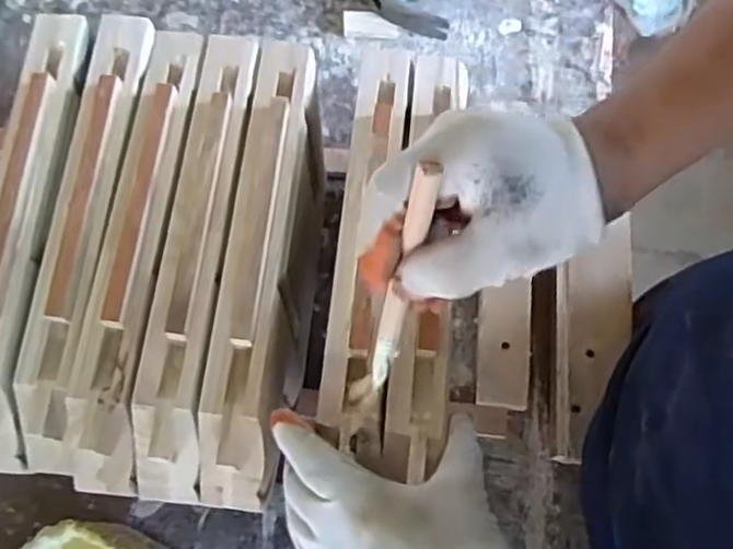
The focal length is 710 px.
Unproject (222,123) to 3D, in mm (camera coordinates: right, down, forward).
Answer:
(-98, -103, 483)

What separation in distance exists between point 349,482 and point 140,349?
0.15m

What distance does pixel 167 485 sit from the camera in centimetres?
44.3

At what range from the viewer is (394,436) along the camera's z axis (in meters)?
0.41

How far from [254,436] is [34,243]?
19.4cm

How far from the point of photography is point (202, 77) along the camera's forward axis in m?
0.51

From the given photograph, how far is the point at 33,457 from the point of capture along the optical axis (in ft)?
1.50

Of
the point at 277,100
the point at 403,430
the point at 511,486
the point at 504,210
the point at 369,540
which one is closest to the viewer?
the point at 504,210

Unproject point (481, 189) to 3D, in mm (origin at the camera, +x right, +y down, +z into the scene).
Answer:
(51, -37, 312)

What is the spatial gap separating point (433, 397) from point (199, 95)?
0.27 meters

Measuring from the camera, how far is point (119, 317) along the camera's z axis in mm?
431

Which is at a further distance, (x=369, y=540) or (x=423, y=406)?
(x=423, y=406)

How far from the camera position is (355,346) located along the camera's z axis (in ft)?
1.38

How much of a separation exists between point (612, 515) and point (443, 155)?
0.788ft

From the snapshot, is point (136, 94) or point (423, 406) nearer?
point (423, 406)

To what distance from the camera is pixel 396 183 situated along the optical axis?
0.31 m

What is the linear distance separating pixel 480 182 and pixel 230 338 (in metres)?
0.19

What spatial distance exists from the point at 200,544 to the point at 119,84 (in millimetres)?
365

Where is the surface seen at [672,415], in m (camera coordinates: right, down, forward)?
(0.141, 0.065, 0.329)

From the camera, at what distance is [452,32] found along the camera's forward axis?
75.1 cm

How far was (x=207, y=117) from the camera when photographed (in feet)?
1.59

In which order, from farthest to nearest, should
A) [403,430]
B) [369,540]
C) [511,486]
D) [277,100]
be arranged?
[511,486] > [277,100] > [403,430] > [369,540]

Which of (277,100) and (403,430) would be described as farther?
(277,100)
